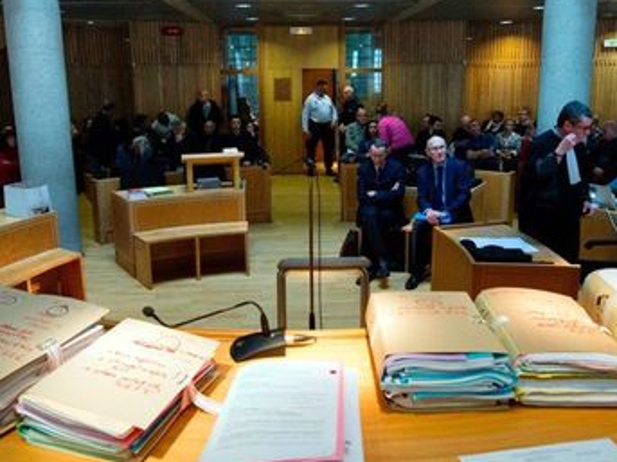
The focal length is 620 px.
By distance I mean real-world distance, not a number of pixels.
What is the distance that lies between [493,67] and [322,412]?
45.9 ft

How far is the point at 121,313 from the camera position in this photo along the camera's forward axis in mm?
5229

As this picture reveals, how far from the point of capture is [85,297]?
224 inches

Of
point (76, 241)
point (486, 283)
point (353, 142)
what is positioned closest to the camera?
point (486, 283)

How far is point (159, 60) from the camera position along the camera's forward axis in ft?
42.5

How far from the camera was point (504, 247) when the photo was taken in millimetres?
3816

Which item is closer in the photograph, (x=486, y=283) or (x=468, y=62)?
(x=486, y=283)

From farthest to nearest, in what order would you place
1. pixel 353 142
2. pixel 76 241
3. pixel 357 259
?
pixel 353 142, pixel 76 241, pixel 357 259

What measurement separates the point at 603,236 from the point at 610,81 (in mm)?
9184

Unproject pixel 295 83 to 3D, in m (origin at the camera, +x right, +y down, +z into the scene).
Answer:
(-0.27, -3.20, 13.27)

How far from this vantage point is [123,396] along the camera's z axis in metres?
1.40

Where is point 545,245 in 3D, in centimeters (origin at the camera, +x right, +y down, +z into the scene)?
(166, 10, 434)

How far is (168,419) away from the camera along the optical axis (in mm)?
1440

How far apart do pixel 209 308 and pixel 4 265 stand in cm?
166

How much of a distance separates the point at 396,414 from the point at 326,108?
9721 mm

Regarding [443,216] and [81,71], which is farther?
[81,71]

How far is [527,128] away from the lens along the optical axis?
35.2 ft

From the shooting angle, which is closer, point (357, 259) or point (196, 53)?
point (357, 259)

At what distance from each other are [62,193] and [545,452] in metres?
6.48

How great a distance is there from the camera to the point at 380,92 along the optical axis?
1368 centimetres

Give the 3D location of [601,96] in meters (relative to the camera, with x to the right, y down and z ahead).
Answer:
(6.56, -3.03, 13.74)

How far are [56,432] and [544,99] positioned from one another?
259 inches

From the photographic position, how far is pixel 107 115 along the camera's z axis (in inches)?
444
